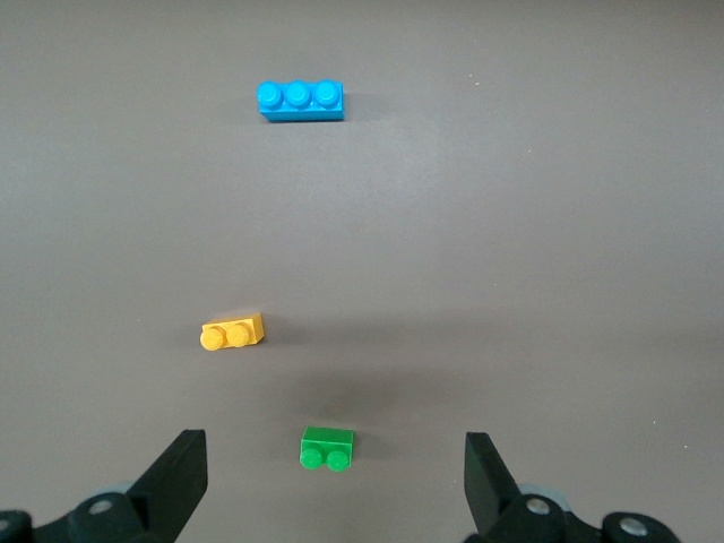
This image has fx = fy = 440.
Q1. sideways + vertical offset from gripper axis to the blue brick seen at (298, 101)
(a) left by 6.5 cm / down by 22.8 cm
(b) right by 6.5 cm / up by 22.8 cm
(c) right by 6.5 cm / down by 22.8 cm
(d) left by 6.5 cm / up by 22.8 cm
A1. (d)

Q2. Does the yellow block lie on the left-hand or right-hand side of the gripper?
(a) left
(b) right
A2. (a)

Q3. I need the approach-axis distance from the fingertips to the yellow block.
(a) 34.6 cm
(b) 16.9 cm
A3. (a)

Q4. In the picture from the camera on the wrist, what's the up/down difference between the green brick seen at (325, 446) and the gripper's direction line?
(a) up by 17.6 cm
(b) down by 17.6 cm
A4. (b)

